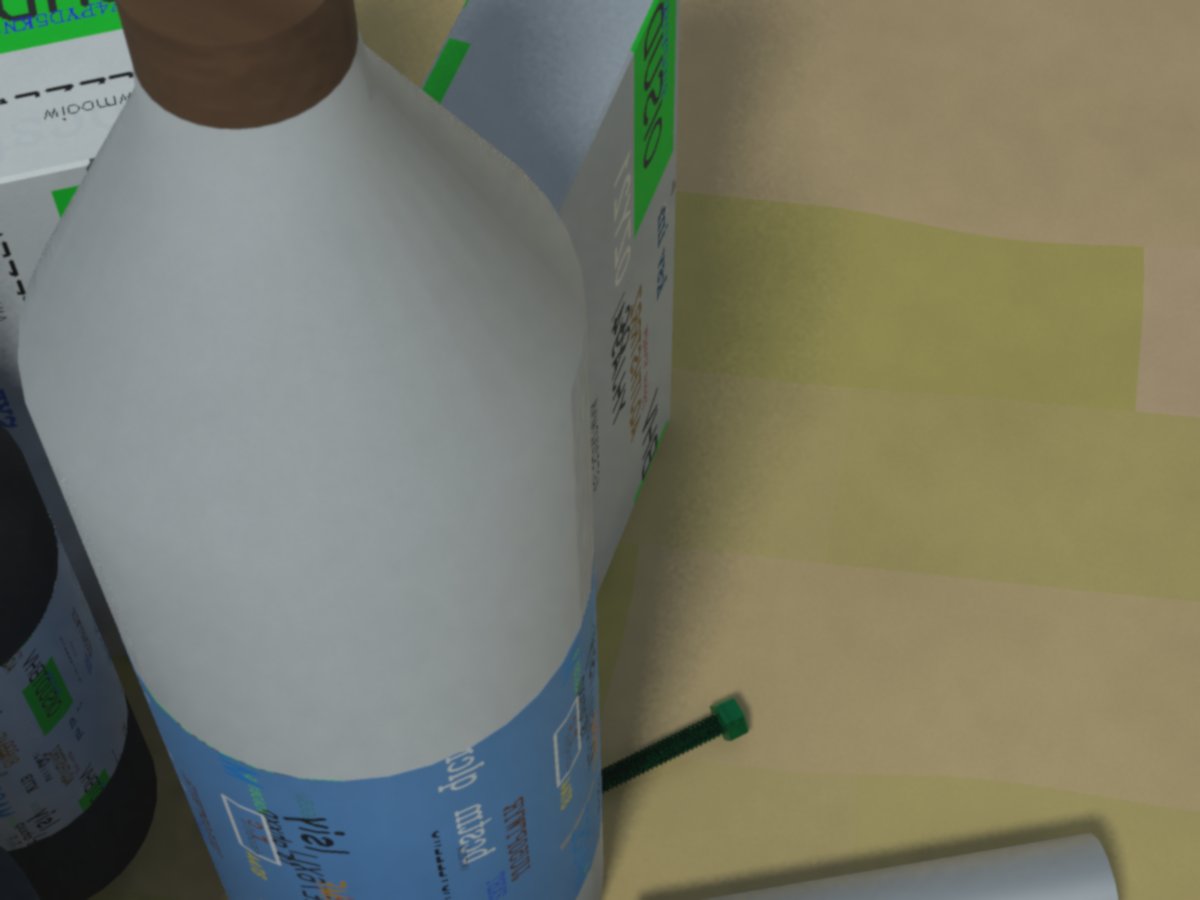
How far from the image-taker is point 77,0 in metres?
0.453

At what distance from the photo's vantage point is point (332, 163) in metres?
0.308

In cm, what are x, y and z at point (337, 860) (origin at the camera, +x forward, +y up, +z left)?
(43.3, -7.7, 4.9)

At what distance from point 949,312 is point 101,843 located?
269mm

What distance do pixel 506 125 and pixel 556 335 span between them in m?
0.111

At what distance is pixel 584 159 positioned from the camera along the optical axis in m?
0.445

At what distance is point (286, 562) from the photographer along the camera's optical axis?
1.101 feet

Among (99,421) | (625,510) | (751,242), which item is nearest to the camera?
(99,421)

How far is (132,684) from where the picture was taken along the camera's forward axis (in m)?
0.584

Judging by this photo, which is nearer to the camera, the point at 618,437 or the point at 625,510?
the point at 618,437

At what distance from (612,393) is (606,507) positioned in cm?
4.4

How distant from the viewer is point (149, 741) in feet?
1.889

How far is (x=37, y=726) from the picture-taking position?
484mm

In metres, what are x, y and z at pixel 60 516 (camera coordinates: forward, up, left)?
(0.528, -0.015, 0.123)

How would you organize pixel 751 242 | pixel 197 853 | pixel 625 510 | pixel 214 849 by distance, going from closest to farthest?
pixel 214 849, pixel 197 853, pixel 625 510, pixel 751 242

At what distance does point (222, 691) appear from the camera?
0.379 m

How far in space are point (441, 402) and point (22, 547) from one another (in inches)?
5.81

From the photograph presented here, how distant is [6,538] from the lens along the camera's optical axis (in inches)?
17.40

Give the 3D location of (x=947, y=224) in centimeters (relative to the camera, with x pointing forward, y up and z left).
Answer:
(65.8, 6.4, -9.9)

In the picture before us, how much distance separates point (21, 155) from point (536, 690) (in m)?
0.140

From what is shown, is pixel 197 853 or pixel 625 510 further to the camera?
pixel 625 510

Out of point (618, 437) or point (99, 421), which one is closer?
point (99, 421)

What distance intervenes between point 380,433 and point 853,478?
0.302 m
